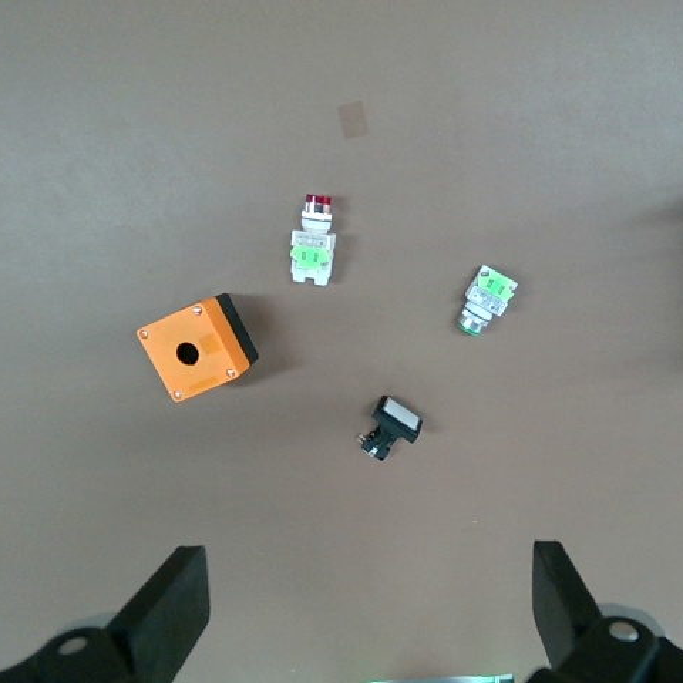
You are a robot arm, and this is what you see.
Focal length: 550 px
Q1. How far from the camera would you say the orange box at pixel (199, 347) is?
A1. About 50.5 centimetres.

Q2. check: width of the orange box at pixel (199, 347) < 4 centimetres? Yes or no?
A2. No.

